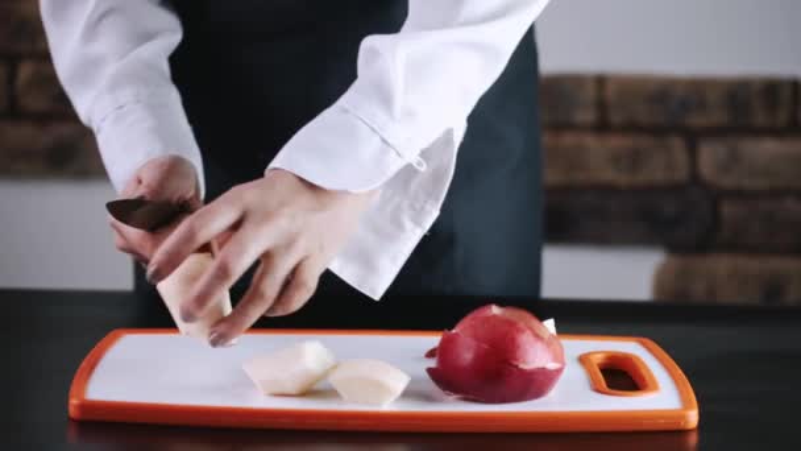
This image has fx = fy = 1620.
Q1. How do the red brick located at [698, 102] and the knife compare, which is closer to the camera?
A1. the knife

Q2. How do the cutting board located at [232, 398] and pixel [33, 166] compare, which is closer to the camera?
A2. the cutting board located at [232, 398]

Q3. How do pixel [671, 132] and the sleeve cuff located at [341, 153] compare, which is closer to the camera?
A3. the sleeve cuff located at [341, 153]

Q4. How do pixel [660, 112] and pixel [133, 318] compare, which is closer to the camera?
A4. pixel [133, 318]

